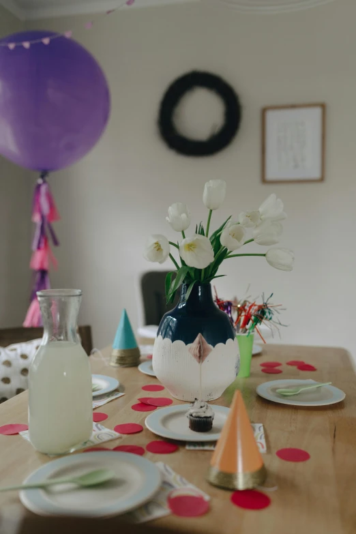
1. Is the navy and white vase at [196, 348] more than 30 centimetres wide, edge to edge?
No.
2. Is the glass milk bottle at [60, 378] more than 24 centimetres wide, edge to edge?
No.
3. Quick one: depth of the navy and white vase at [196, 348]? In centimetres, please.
145.1 centimetres.
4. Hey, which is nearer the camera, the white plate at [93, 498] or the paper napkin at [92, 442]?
The white plate.
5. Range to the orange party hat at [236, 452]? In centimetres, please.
114.0 centimetres.
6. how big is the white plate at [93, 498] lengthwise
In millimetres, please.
213 millimetres.
